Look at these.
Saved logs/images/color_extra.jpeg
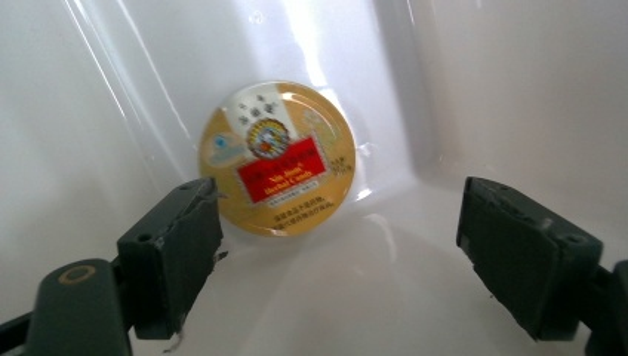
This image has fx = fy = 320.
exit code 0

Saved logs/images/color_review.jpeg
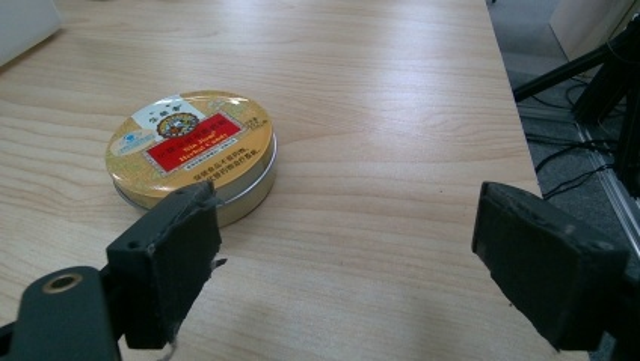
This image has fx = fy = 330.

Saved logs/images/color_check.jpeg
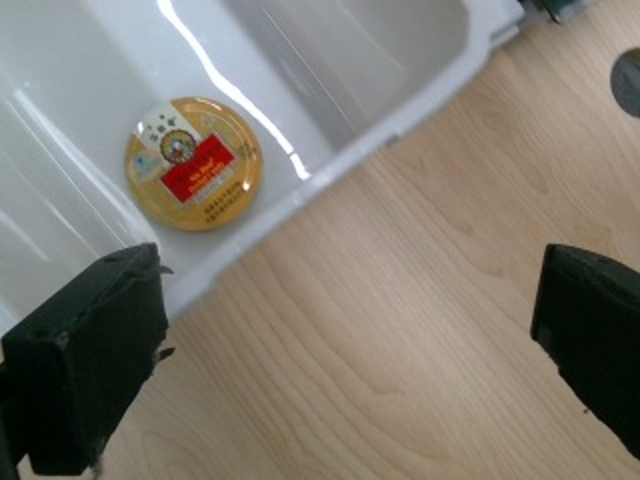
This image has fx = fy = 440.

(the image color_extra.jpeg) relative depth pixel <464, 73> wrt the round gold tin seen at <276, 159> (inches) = 1.4
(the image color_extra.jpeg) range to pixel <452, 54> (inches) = 6.7
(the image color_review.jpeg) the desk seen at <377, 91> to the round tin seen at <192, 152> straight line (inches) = 4.8
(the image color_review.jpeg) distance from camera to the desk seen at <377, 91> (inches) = 8.1
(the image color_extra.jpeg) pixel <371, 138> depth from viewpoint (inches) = 6.8
